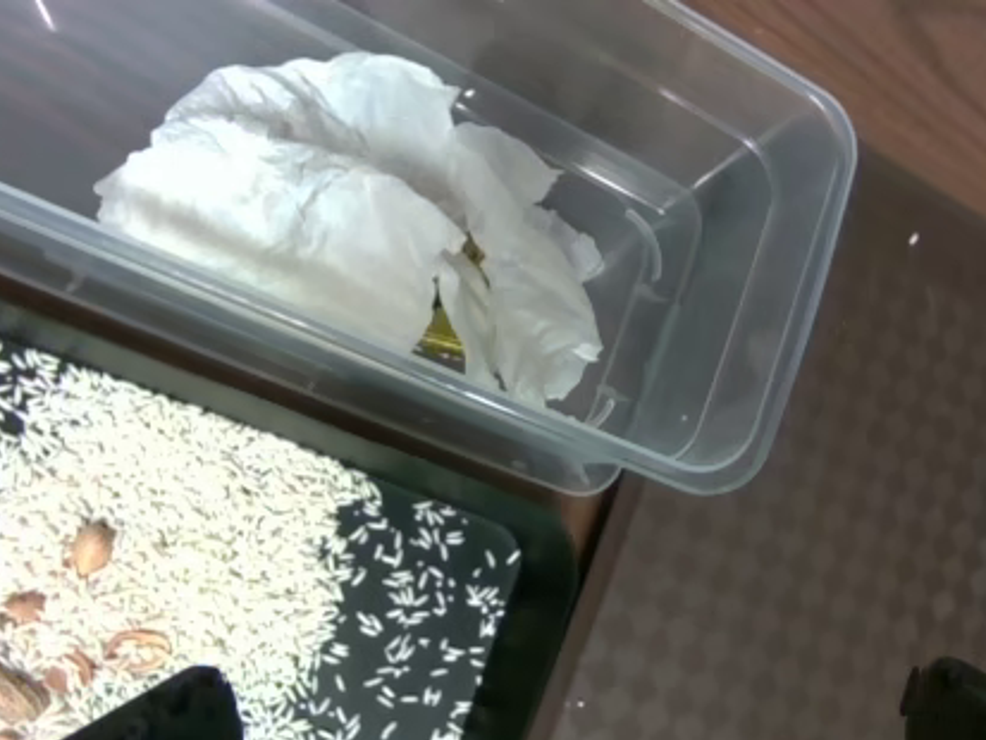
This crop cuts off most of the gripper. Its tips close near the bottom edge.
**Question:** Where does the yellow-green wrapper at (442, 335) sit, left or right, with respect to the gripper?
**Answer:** Left.

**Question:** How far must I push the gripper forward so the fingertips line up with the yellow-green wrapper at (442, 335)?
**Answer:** 17 cm.

